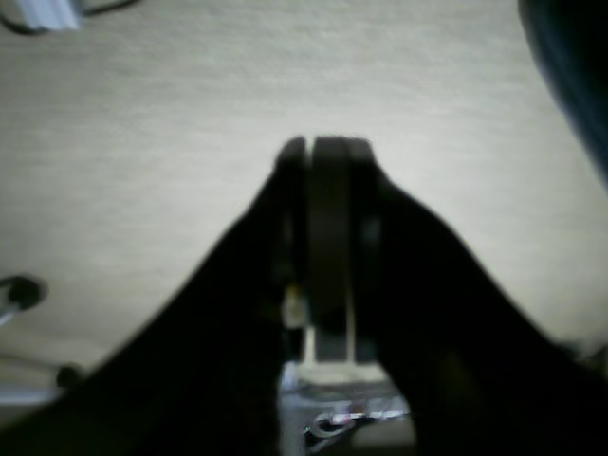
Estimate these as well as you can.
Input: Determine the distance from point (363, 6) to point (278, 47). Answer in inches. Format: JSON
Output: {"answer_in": 5.6}
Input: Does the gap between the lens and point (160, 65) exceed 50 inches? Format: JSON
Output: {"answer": false}
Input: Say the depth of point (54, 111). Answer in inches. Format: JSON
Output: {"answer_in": 34.0}
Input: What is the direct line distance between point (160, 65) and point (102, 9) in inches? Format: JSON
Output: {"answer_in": 4.2}
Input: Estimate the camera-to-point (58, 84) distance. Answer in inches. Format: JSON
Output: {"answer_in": 32.7}
